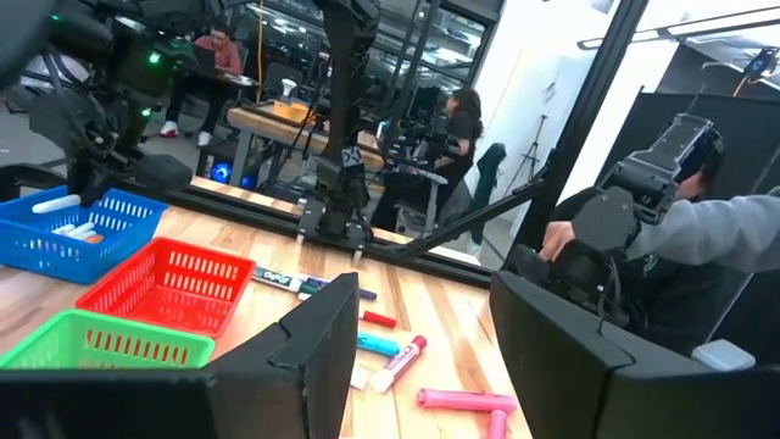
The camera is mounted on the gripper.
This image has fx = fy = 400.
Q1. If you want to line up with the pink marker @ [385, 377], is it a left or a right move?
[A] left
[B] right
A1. [A]

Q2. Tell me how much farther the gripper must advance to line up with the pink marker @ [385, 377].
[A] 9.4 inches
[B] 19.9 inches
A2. [A]

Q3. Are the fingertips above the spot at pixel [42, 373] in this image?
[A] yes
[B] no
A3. [A]

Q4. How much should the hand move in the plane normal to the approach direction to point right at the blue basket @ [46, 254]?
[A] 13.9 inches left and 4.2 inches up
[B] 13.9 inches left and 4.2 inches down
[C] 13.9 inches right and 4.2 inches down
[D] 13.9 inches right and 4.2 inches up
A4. [B]

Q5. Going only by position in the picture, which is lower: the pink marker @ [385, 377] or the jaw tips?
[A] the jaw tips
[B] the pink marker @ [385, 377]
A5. [B]

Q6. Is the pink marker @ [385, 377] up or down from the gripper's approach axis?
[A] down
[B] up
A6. [A]

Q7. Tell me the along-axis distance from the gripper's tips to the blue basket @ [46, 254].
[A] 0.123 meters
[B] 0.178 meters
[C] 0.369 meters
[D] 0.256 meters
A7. [D]

